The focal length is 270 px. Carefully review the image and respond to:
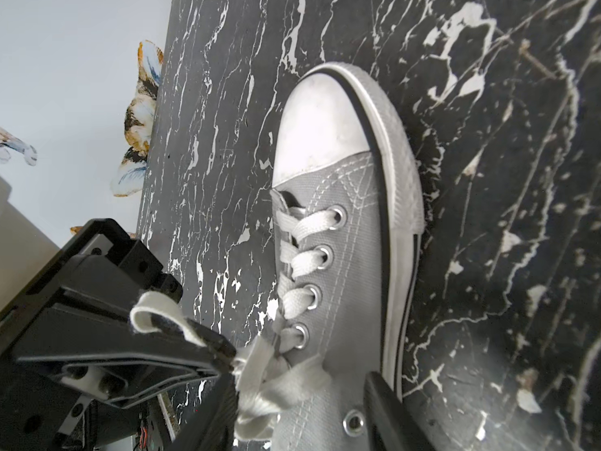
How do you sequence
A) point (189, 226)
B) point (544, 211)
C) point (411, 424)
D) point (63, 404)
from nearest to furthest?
point (411, 424) < point (544, 211) < point (63, 404) < point (189, 226)

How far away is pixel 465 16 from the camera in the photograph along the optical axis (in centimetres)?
12.5

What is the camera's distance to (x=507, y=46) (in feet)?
0.369

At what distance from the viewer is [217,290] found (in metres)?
0.277

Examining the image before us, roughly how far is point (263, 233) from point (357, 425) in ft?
0.492

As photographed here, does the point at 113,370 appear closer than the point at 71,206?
Yes

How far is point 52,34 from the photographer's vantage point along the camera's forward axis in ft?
1.513

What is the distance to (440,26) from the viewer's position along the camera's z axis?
0.435ft

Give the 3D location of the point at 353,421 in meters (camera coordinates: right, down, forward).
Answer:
(0.019, 0.068, 0.100)

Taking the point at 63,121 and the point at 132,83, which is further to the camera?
the point at 132,83

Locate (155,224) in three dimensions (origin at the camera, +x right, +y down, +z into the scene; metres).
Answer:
(-0.239, -0.001, 0.453)

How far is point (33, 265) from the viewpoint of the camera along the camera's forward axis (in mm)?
130

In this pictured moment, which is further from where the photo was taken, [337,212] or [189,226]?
[189,226]

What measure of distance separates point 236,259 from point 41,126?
0.494 meters

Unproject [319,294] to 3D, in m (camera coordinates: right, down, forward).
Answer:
(0.008, 0.027, 0.113)

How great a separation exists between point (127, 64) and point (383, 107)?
0.606m

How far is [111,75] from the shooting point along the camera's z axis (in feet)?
1.718

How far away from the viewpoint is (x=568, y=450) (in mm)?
89

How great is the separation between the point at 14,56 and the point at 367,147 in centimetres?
62.5

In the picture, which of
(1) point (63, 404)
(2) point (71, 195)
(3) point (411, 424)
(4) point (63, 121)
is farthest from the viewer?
(2) point (71, 195)

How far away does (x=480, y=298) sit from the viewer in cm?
11.1

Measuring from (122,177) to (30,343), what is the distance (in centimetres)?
55.9

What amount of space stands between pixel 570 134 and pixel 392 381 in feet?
0.359
